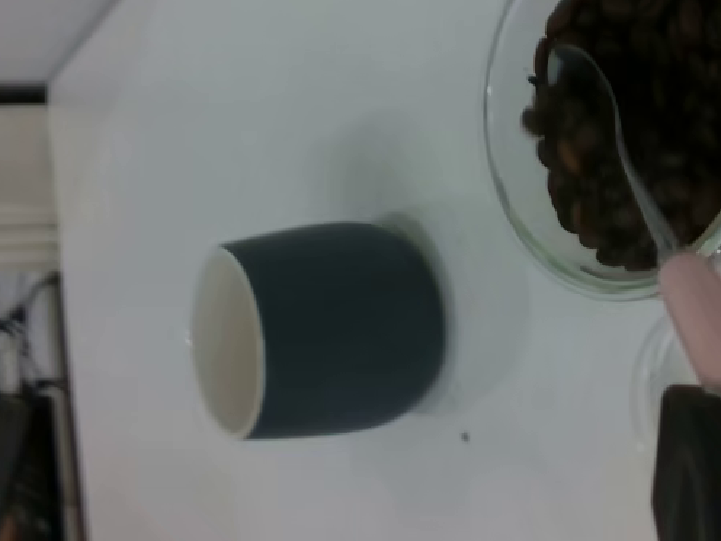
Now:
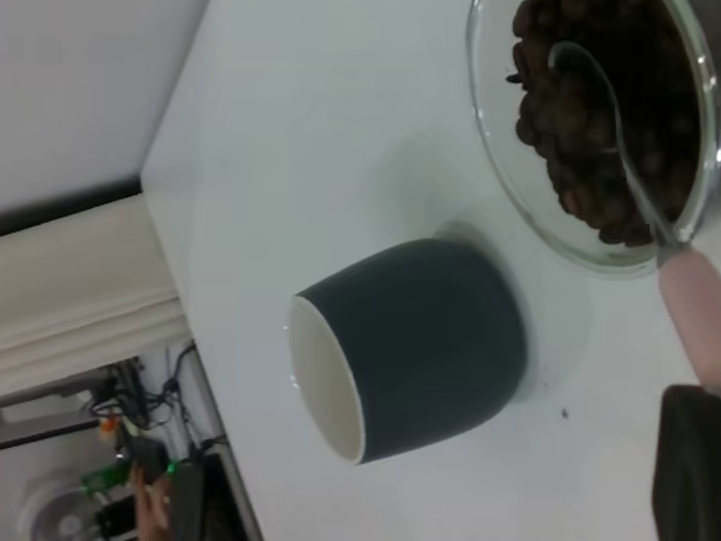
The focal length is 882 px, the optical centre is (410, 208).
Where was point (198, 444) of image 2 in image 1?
[32, 381]
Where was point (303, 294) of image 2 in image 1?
[226, 246]
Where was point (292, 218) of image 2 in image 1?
[213, 170]
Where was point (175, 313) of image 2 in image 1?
[48, 240]
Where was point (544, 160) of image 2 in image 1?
[546, 170]
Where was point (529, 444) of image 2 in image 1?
[415, 455]
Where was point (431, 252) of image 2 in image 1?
[369, 237]
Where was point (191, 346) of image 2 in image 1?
[52, 279]
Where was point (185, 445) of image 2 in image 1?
[16, 379]
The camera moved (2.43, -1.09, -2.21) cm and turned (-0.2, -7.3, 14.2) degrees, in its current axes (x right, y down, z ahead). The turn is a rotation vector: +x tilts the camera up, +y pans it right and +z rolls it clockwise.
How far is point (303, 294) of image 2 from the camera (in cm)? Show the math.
Same point in image 1: (226, 246)
Lens distortion: small
Without the rotation = (226, 246) rotated by (0.2, 7.3, -14.2) degrees = (354, 272)
Parallax in x = 354 - 303 = 51 px
Pixels from centre = 354 - 410 = -56 px
Depth = (focal length * move right - pixels from centre * move ahead) / parallax = (882 * 2.43 - (-56) * (-2.21)) / 51 = (2143.26 - 123.76) / 51 = 2019.5 / 51 = 39.6 cm
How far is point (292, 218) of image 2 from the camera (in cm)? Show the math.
Same point in image 1: (213, 170)
Lens distortion: small
Without the rotation = (213, 170) rotated by (0.2, 7.3, -14.2) degrees = (324, 203)
Parallax in x = 324 - 292 = 32 px
Pixels from centre = 324 - 410 = -86 px
Depth = (focal length * move right - pixels from centre * move ahead) / parallax = (882 * 2.43 - (-86) * (-2.21)) / 32 = (2143.26 - 190.06) / 32 = 1953.2 / 32 = 61.0 cm
